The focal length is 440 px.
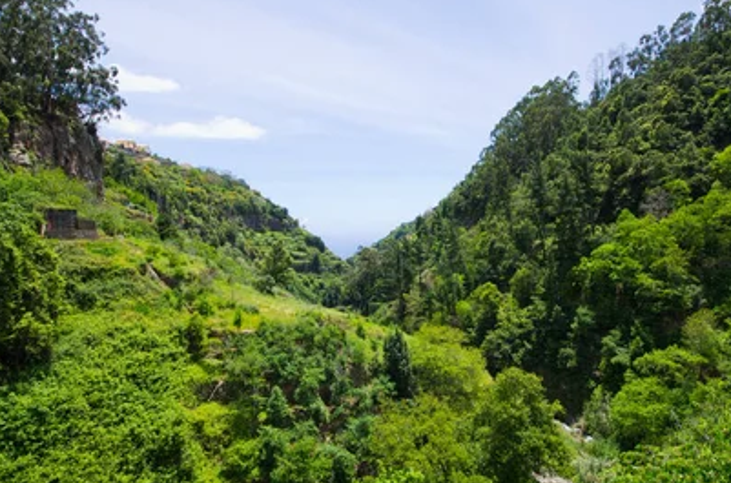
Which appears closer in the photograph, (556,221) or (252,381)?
(252,381)

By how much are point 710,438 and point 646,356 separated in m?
21.6

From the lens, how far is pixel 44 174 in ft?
113

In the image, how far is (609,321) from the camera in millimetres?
38512

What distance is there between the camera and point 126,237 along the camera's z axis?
3164 centimetres

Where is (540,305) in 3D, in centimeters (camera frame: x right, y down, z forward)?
(1783, 643, 4298)

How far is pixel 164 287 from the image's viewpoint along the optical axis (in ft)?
85.9

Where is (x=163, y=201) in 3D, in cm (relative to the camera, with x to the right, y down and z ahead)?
(-3345, -675, 7499)

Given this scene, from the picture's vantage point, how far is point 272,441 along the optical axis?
18.8 meters

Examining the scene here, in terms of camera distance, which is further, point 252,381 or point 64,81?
point 64,81

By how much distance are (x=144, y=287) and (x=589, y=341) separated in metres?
36.1

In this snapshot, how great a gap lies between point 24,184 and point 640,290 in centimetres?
4706

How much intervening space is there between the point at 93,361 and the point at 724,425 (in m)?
23.0

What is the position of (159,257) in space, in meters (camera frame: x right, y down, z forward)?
(-13.16, 1.05, 29.03)

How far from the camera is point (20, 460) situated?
51.1 feet

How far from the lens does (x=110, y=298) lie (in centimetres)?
2280

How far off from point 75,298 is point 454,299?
130 feet

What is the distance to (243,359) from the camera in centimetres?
2165

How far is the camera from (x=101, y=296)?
2266 centimetres

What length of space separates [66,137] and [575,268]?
52.1 metres

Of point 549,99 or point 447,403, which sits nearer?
point 447,403

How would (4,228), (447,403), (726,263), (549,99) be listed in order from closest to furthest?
1. (4,228)
2. (447,403)
3. (726,263)
4. (549,99)

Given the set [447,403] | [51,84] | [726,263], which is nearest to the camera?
[447,403]
